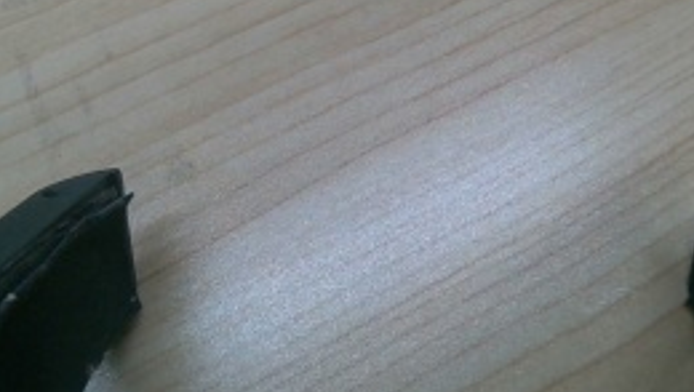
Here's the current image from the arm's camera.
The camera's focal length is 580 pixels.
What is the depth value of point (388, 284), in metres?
The camera is 0.106 metres from point (388, 284).
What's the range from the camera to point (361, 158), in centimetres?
Point (361, 158) sits about 11.4 centimetres away.
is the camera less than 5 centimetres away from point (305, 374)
no
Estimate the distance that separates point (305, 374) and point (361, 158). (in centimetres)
It comes to 4.1 centimetres.
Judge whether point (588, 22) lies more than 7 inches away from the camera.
no
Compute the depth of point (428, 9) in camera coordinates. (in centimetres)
It's 12.5 centimetres away.
